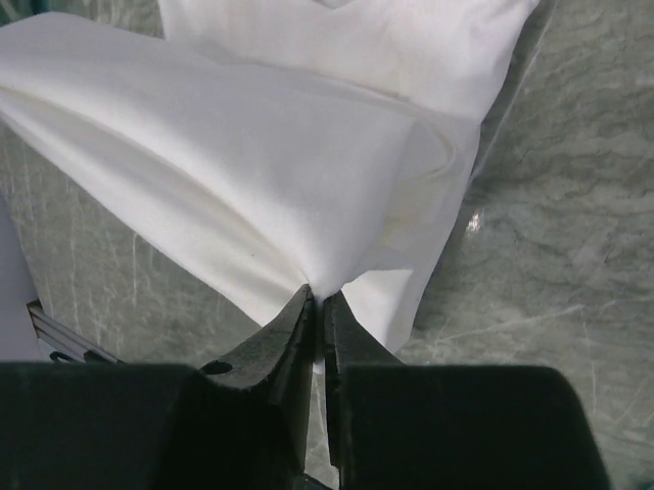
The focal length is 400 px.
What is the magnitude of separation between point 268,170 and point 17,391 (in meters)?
0.14

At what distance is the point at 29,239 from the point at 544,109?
0.71 metres

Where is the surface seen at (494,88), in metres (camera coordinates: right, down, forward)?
(0.076, -0.074, 0.191)

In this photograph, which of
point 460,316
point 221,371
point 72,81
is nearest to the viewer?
point 221,371

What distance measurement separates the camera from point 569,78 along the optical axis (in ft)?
0.60

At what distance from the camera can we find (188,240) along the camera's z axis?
17.3cm

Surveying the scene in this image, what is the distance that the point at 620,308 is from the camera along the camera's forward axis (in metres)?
0.20

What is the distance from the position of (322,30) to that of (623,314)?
22.5 cm

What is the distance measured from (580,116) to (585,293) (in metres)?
0.09

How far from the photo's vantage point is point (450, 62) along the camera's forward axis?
19.5 cm

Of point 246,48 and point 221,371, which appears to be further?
point 246,48

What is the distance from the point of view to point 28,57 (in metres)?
0.20

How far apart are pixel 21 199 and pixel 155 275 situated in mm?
307

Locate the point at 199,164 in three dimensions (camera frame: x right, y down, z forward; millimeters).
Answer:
(-56, -32, 166)

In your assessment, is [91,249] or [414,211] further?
[91,249]

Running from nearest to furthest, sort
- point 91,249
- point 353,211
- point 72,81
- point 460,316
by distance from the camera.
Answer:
1. point 353,211
2. point 72,81
3. point 460,316
4. point 91,249

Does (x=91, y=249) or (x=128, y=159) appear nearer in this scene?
(x=128, y=159)

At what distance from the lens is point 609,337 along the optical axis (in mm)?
210

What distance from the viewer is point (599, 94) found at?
0.586ft

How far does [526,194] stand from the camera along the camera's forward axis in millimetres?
209

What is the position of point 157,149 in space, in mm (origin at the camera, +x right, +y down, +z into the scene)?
(-77, -40, 173)

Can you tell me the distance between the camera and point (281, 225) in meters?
0.15

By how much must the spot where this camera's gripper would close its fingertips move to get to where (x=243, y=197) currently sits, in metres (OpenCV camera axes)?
(-0.031, -0.036, 0.010)

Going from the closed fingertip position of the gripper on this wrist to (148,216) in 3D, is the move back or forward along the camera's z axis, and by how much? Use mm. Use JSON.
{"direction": "forward", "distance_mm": 28}

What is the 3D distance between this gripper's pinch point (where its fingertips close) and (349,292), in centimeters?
11.4

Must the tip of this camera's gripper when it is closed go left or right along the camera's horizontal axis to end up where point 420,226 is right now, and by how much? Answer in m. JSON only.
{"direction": "right", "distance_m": 0.053}

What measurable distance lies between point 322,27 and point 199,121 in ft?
0.33
